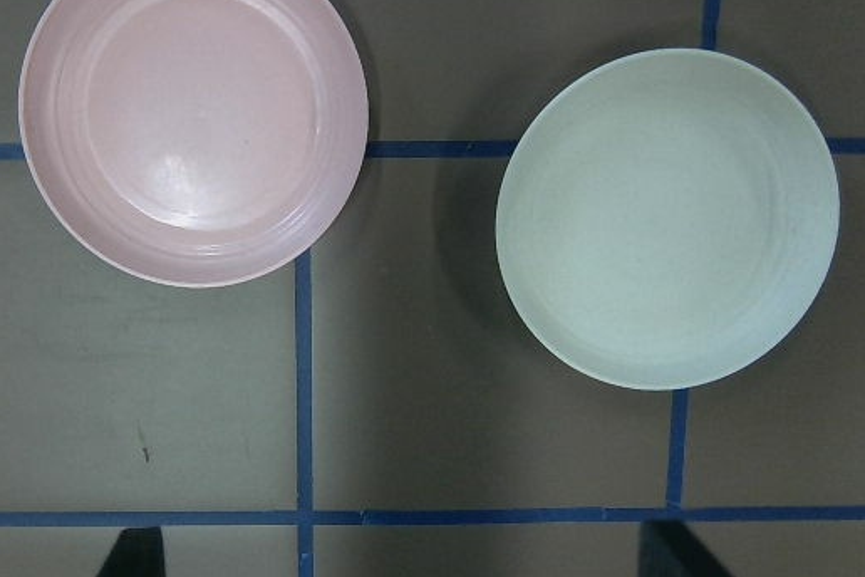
Align with the pale pink plate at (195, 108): left or right?
Answer:
Left
Ignoring left-right and up-down, how far ahead of the fingers along the tool axis is the pale pink plate (mm)?
Answer:
322 mm
